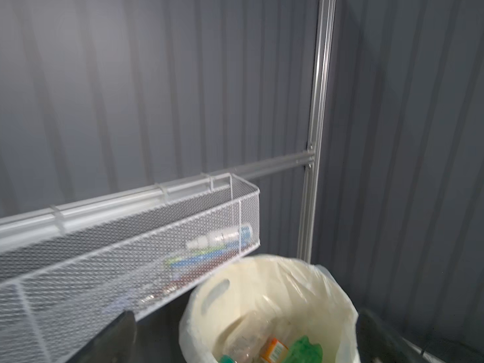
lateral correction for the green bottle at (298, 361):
Right.
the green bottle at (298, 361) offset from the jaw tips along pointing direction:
17.5 cm.
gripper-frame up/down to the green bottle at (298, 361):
Down 34.7 cm.
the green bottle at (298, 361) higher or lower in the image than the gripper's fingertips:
Lower.
